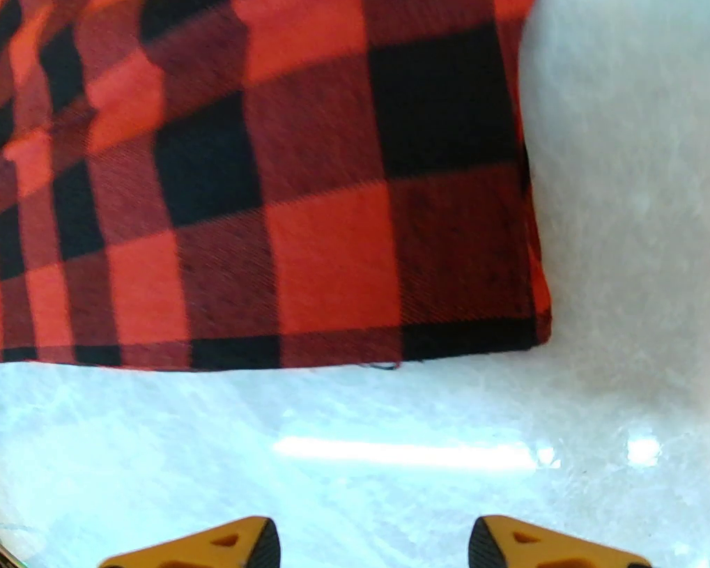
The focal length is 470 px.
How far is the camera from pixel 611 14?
95 millimetres

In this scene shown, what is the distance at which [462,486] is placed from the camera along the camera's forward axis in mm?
131

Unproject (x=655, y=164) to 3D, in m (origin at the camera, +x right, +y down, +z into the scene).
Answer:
(0.078, -0.031, 0.099)

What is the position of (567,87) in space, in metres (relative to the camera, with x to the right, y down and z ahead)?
(0.055, -0.051, 0.105)

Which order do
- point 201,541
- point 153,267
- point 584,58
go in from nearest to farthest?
point 201,541 → point 584,58 → point 153,267

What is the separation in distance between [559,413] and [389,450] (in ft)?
0.172

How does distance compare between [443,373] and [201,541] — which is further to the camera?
[443,373]

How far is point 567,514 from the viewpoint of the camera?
120 mm

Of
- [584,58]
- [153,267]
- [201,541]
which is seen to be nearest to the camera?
[201,541]

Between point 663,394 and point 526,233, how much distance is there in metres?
0.062

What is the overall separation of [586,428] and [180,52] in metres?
0.175

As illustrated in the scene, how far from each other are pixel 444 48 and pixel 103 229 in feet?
0.449

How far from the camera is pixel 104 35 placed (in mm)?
149

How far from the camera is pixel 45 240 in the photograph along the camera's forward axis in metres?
0.176

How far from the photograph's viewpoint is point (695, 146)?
0.309 feet

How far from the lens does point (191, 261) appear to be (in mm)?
147

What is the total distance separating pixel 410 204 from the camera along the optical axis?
0.120 meters

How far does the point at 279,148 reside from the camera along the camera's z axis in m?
0.130

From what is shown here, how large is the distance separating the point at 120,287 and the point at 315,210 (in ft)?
0.285

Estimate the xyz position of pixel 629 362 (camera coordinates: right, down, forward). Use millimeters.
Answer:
(74, 21, 109)

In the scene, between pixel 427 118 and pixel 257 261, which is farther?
pixel 257 261

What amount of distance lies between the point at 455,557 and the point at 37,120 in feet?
0.833
